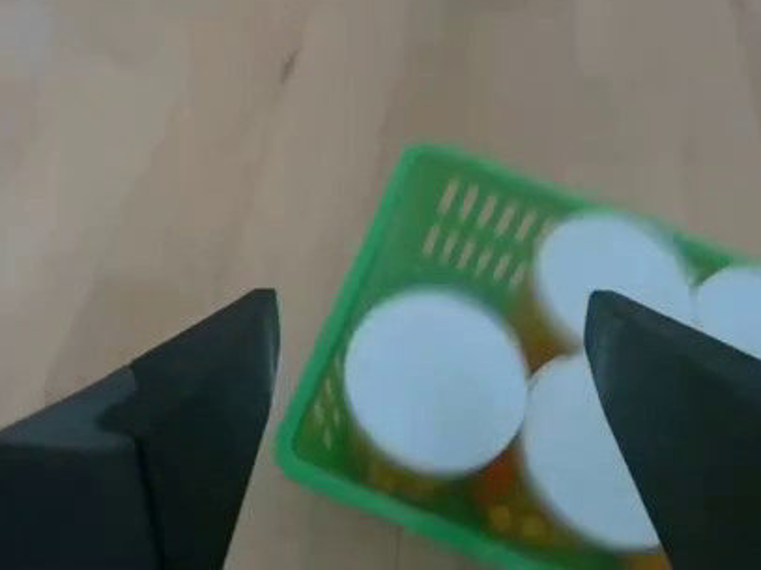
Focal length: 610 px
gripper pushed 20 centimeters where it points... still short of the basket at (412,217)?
no

